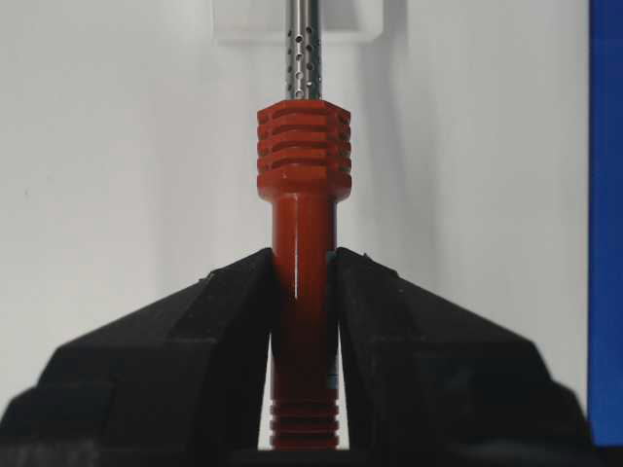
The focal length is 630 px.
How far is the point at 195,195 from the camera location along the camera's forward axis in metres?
0.22

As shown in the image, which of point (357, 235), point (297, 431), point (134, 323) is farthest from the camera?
point (357, 235)

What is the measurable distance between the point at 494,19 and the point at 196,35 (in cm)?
10.9

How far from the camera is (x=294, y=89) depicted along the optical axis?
15.8cm

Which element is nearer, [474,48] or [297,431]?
[297,431]

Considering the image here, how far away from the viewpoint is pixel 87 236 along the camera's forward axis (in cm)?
21.6

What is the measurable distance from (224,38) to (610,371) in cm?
20.3

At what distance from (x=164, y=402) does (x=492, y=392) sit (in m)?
0.04

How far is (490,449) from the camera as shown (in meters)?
0.07

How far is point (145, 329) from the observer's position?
3.49 inches

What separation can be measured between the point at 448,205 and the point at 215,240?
8.7 centimetres

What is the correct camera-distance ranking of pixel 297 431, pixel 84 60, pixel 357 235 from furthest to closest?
1. pixel 357 235
2. pixel 84 60
3. pixel 297 431

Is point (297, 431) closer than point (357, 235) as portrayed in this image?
Yes

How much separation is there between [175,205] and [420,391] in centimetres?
16.1

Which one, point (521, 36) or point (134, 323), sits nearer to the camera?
point (134, 323)

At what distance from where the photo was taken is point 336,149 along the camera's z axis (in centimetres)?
15.5

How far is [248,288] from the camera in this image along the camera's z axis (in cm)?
11.5

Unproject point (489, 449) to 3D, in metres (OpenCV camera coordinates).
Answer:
(0.019, 0.022, 0.067)

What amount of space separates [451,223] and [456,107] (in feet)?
0.14

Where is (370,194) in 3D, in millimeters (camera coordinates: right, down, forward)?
(23, -18, 232)

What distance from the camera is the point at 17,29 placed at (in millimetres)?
206

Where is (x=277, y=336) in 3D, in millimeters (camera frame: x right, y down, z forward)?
(-7, 23, 152)

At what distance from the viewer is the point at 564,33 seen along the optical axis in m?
0.24
